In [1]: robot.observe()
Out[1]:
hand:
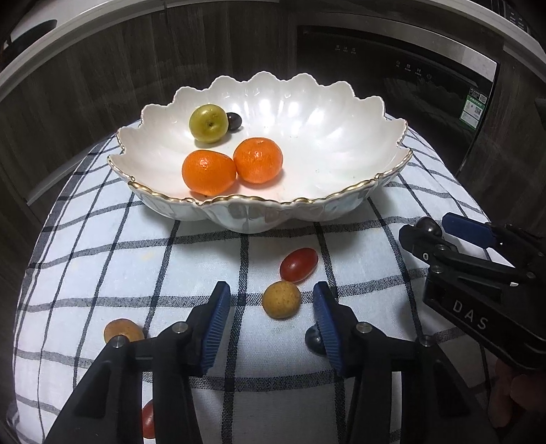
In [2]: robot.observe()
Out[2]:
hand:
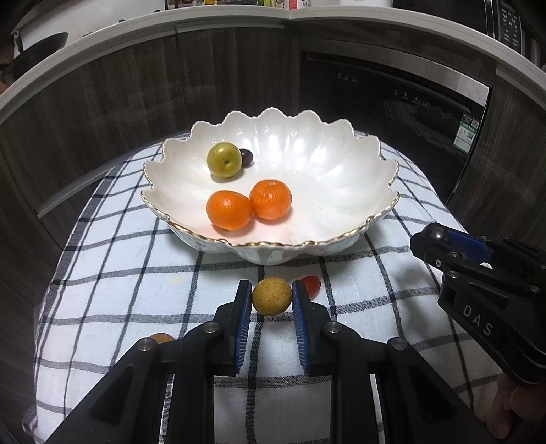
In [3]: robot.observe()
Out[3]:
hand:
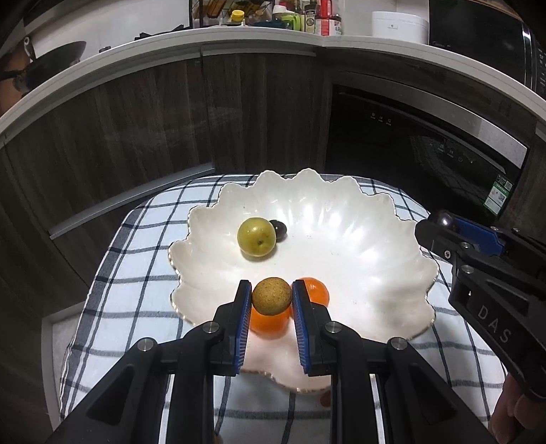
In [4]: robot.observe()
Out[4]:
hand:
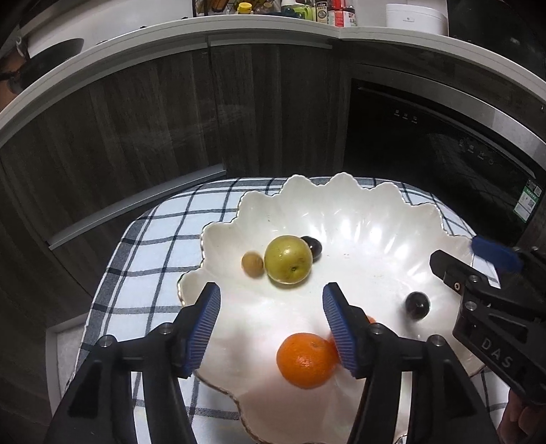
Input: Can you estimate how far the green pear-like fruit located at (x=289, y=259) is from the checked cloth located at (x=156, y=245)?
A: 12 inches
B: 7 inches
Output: B
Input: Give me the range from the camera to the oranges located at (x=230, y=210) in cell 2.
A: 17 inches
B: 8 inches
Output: B
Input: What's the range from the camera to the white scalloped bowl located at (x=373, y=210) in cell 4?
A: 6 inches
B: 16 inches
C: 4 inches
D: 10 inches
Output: D
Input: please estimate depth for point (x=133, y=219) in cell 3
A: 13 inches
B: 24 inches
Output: A
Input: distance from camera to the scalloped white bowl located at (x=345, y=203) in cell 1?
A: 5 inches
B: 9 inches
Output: A
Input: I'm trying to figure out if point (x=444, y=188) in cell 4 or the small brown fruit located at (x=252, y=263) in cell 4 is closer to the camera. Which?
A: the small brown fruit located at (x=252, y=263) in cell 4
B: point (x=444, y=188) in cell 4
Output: A
